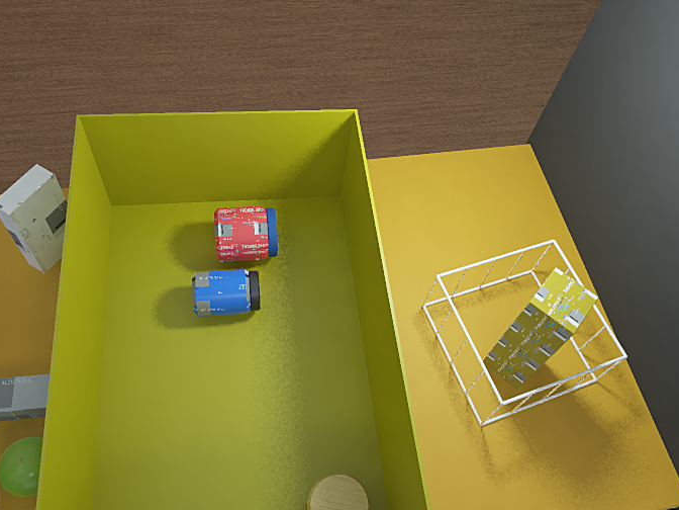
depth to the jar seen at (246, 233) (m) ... 0.993
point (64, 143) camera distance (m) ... 2.313
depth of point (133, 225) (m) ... 1.073
